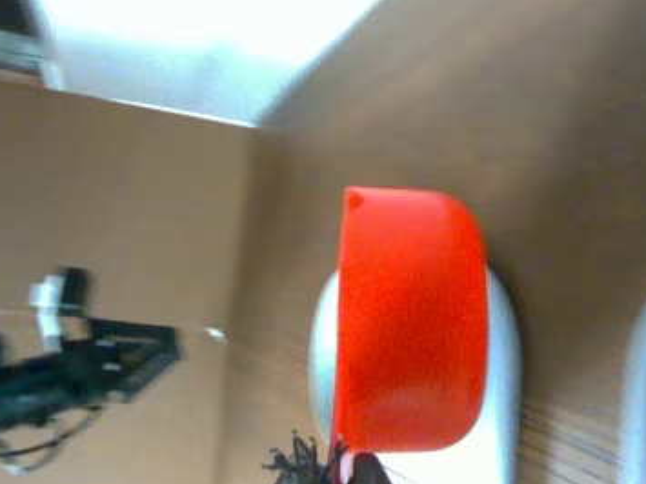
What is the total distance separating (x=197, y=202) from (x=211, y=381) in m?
0.345

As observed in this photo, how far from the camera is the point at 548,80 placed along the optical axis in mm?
359

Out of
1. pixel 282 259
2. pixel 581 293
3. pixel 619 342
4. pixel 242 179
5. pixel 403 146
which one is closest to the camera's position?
pixel 619 342

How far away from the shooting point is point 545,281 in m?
0.339

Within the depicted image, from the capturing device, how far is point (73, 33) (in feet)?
2.791

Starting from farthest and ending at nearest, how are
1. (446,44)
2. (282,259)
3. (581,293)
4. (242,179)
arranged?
1. (242,179)
2. (282,259)
3. (446,44)
4. (581,293)

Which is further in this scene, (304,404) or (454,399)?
(304,404)

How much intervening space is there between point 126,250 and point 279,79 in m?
0.434

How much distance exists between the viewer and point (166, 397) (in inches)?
43.83

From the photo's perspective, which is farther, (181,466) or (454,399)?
(181,466)

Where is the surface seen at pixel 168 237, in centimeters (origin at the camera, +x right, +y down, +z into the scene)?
(-28.9, -0.8, 112.4)

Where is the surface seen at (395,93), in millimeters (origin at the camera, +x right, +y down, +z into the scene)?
(70, -141, 565)

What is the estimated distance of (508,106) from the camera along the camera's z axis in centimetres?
39.4

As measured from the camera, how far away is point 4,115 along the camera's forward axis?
3.426 feet

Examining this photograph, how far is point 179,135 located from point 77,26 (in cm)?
32.0

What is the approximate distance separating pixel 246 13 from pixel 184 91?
12.36 inches

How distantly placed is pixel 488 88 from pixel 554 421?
232 millimetres

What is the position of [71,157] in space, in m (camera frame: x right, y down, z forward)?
(-0.447, -0.150, 1.075)

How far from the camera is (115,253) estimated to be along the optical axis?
3.592ft

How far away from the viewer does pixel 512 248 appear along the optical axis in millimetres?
370

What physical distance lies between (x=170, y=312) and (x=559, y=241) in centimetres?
90.6

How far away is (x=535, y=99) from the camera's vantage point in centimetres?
36.8

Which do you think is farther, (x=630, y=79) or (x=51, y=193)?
(x=51, y=193)
